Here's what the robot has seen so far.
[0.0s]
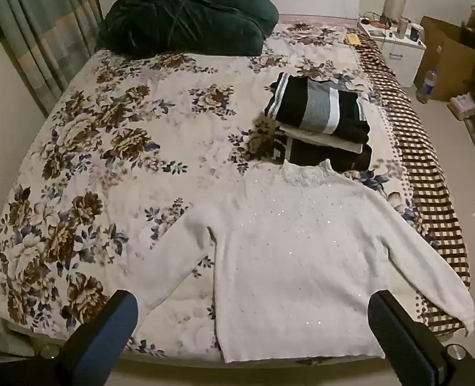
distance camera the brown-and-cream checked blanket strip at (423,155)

Approximately 31.0 inches.

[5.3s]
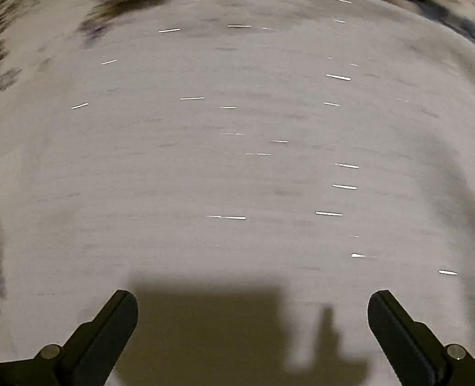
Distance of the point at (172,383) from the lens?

Approximately 4.5 inches.

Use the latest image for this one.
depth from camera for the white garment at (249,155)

Approximately 5.6 inches.

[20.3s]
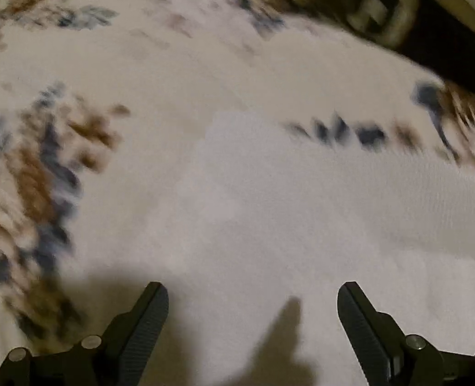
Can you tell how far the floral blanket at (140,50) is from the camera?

Approximately 10.1 inches.

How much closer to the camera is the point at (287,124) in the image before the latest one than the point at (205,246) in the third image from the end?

21.5 inches.

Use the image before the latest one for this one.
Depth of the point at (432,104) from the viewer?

Approximately 5.2 inches.

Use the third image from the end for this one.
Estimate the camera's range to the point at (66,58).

Approximately 51.5 inches.

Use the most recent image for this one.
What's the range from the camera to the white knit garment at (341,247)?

Approximately 7.5 inches.

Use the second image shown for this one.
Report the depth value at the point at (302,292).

Approximately 4.7 inches.

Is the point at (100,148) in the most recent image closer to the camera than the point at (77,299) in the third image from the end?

Yes.

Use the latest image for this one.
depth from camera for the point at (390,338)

Approximately 2.8 inches.

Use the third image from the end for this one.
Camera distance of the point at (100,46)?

Approximately 59.3 inches.

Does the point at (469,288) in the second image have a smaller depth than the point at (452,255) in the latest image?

Yes.

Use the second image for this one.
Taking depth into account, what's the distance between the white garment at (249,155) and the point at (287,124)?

Approximately 1.0 inches.

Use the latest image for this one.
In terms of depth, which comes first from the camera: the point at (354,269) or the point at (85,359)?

The point at (85,359).

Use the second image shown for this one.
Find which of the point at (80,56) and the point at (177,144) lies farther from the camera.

The point at (80,56).

